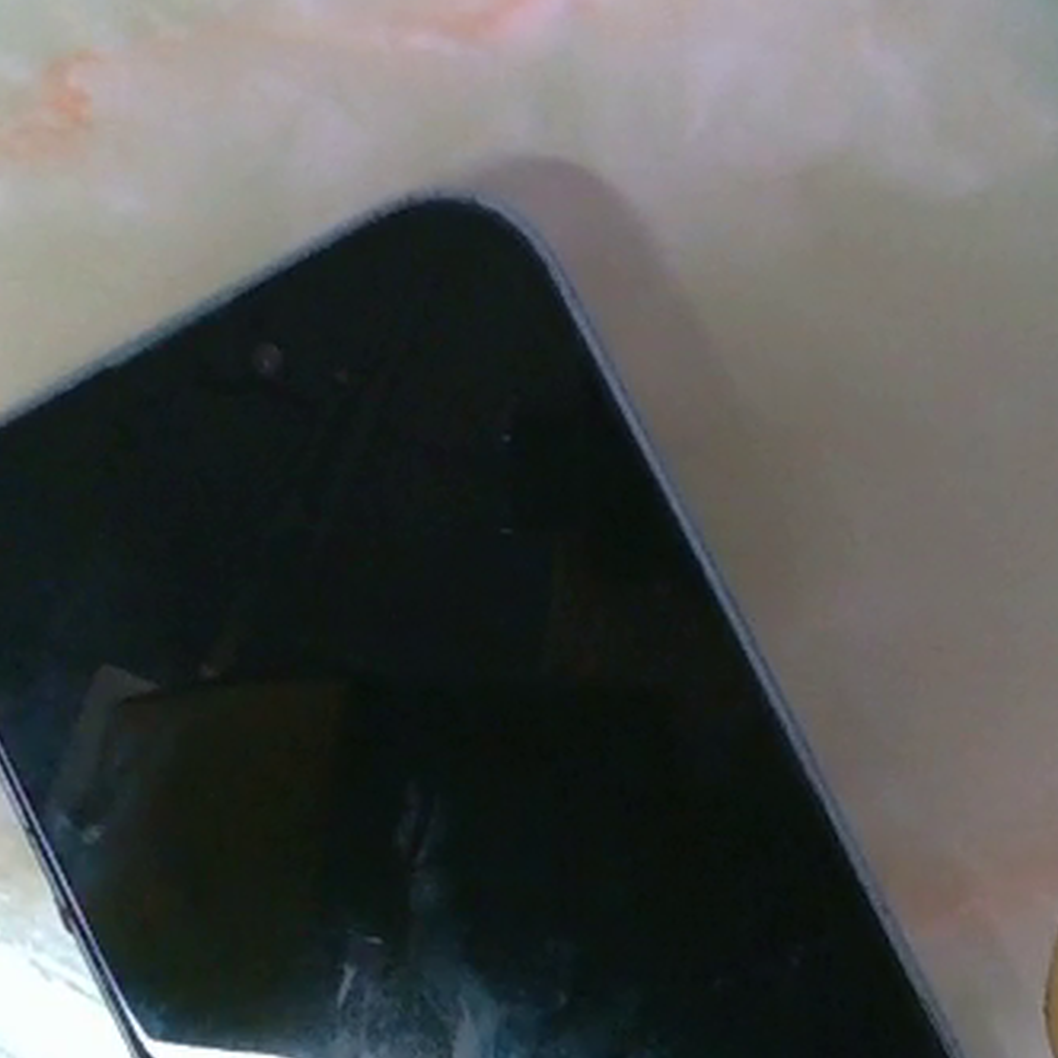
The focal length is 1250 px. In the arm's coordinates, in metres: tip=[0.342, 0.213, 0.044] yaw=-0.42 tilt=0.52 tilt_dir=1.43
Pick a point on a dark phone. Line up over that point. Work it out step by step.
Dark phone: pixel (450, 798)
Spot straight below the gripper: (516, 893)
Gap right in the image ≈ -0.006 m
Gap up in the image ≈ 0.008 m
Image right, in the arm's axes = (cos(yaw), sin(yaw)) = (cos(-0.42), sin(-0.42)) = (0.913, -0.408)
Image up, in the arm's axes = (-sin(yaw), cos(yaw)) = (0.408, 0.913)
Move = gap right * image right + gap up * image up = -0.006 * (0.913, -0.408) + 0.008 * (0.408, 0.913) = (-0.002, 0.010) m
Target = tip + move = (0.342, 0.213) + (-0.002, 0.010) = (0.340, 0.223) m
Length of the move = sqrt((-0.002)^2 + 0.010^2) = 0.010 m
Lined up to begin with (within 0.02 m)? 0.010 < 0.02, so yes
